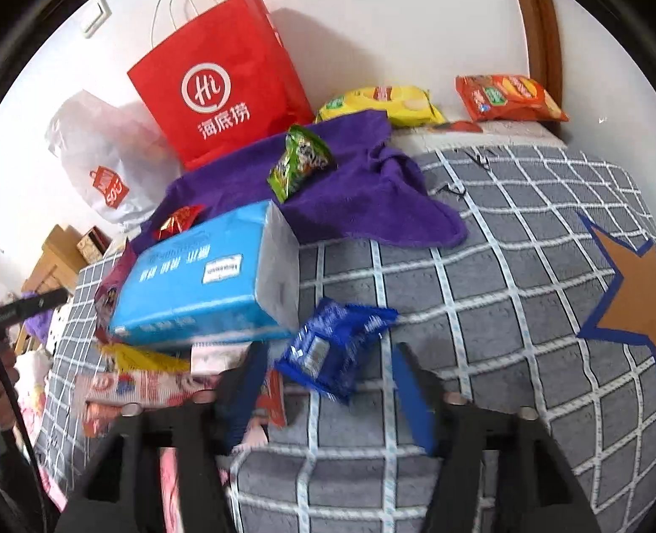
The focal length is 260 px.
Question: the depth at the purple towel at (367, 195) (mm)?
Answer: Approximately 178 mm.

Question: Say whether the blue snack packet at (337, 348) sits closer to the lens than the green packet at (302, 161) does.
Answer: Yes.

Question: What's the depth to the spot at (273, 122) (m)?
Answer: Approximately 0.333 m.

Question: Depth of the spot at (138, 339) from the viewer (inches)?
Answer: Approximately 6.3 in.

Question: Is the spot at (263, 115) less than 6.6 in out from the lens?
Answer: No.

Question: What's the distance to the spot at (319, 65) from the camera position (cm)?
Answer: Approximately 35.2 cm.

